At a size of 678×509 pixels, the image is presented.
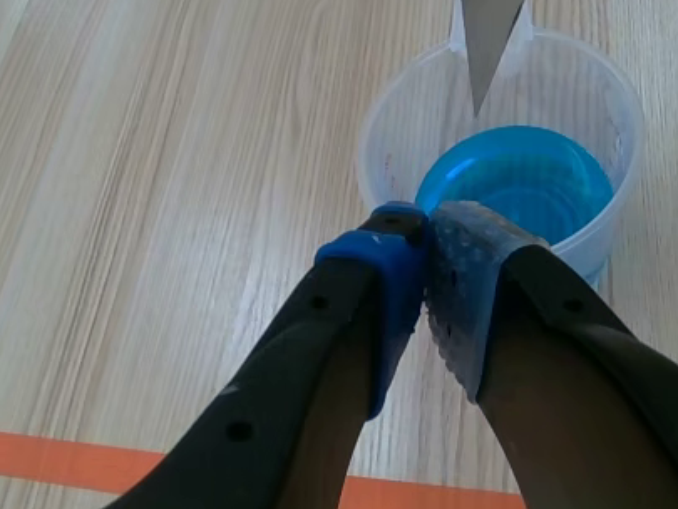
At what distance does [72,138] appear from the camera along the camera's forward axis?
1.384ft

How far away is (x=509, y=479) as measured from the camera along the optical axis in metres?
0.253

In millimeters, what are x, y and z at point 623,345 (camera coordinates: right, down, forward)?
(35, 11, 79)

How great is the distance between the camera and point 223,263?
342 millimetres

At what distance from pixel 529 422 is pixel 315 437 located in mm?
37

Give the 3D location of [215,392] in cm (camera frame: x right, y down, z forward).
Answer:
(-5.8, 6.5, 31.3)

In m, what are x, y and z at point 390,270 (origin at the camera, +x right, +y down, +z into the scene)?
(0.008, 0.003, 0.105)

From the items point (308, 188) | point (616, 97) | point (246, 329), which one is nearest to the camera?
point (616, 97)

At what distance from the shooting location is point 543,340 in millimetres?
89

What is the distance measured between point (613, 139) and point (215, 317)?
0.664ft

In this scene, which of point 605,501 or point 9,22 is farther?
point 9,22

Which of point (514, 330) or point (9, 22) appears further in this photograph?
point (9, 22)

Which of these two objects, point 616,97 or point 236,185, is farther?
point 236,185

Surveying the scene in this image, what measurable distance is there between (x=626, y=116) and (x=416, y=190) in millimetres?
94

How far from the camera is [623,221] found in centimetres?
27.9

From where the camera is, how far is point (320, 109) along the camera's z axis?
1.190 ft

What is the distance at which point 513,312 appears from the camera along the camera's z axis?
0.317ft

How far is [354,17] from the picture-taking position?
0.383m

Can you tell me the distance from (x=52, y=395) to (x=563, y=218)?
0.266 m

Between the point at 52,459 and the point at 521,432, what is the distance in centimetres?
29.1

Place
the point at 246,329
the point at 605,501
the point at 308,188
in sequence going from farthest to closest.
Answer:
the point at 308,188
the point at 246,329
the point at 605,501

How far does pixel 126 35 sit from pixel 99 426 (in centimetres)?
26.3

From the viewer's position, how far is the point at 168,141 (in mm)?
392
